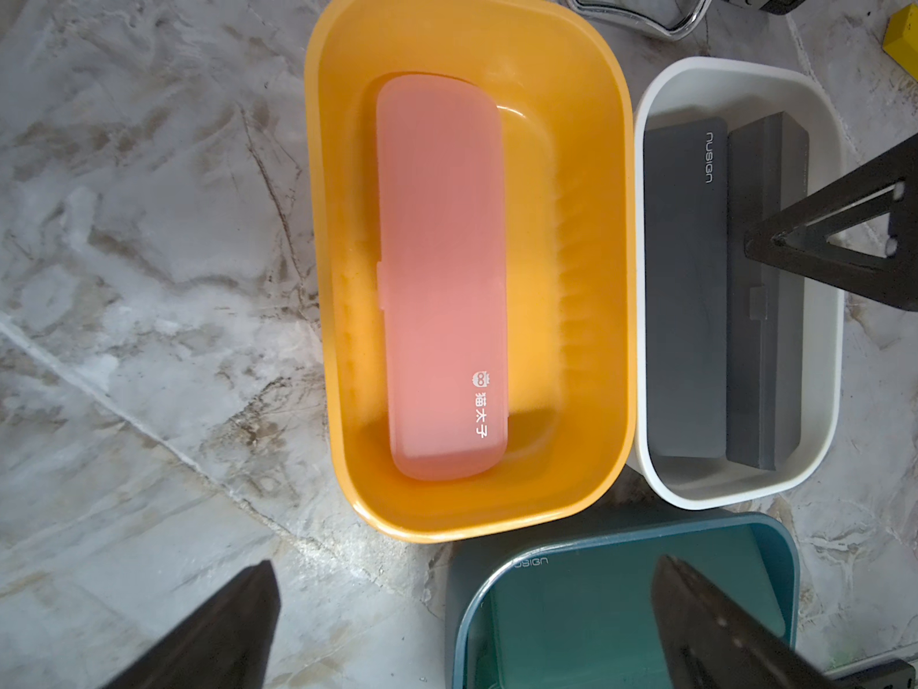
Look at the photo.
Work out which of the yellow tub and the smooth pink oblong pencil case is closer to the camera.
yellow tub
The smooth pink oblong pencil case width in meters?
0.076
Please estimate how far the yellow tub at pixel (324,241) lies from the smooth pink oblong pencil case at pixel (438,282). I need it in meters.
0.072
